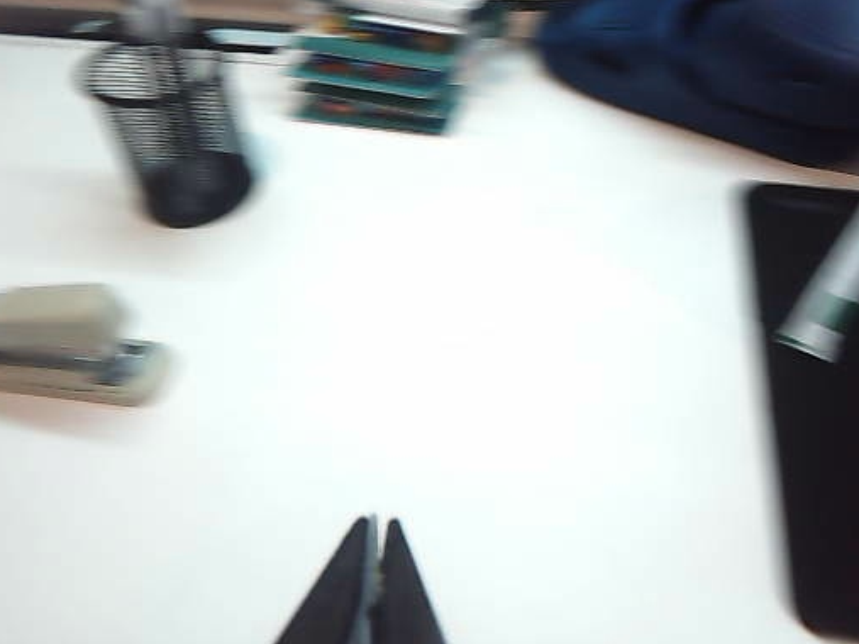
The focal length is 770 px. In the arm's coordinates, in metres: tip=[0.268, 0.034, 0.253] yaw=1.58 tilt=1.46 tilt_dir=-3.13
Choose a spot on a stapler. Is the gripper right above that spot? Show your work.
Stapler: at (43, 341)
Where the gripper would land: below the image
Error right in the image ≈ -0.208 m
Error up in the image ≈ 0.219 m
Image right, in the arm's axes = (cos(yaw), sin(yaw)) = (cos(1.58), sin(1.58)) = (-0.009, 1.000)
Image up, in the arm's axes = (-sin(yaw), cos(yaw)) = (-1.000, -0.009)
Move = error right × image right + error up × image up = -0.208 × (-0.009, 1.000) + 0.219 × (-1.000, -0.009) = (-0.217, -0.210) m
Target = tip + move = (0.268, 0.034) + (-0.217, -0.210) = (0.051, -0.176) m
Length of the move = √((-0.217)² + (-0.210)²) = 0.302 m
Lined up (within 0.02 m)? 0.302 ≥ 0.02, so no
